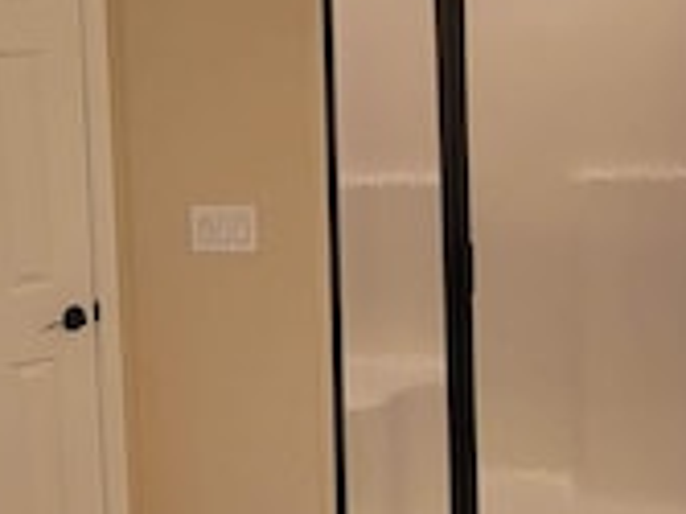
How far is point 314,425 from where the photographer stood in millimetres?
2974

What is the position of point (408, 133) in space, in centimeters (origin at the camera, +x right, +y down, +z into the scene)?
(14, -30, 302)

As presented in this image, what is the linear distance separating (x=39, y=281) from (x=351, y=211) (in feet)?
2.63

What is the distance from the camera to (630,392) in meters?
3.16

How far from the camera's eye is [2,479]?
2779 mm

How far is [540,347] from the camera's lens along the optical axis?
3.14 metres

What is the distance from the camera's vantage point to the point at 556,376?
315cm

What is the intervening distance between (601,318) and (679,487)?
0.44 metres

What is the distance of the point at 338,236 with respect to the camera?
3049mm

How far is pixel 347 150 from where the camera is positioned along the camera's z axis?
9.88ft

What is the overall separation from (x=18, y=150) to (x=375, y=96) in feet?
2.92

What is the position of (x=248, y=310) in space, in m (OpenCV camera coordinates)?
(-0.24, 0.13, 2.93)

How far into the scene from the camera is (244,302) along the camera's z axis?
9.61ft

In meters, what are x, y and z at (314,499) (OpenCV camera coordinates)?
(-0.09, 0.58, 3.00)

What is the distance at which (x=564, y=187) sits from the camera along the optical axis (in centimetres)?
306

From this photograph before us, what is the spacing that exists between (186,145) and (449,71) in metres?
0.66
